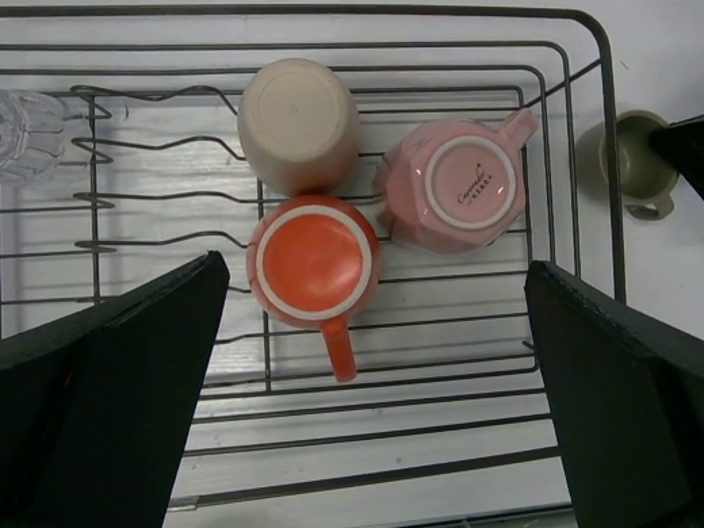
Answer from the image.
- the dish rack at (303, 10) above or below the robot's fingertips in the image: above
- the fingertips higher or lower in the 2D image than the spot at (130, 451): higher
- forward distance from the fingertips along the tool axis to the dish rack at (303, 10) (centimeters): 18.8
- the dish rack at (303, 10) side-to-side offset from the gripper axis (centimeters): left: 4.8
